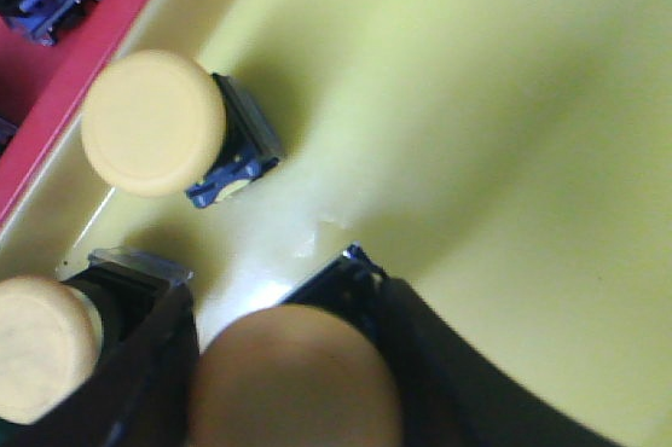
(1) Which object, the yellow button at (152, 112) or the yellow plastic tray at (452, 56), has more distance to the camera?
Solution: yellow plastic tray
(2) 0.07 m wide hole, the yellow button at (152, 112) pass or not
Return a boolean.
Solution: True
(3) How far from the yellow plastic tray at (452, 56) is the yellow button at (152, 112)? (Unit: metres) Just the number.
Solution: 0.113
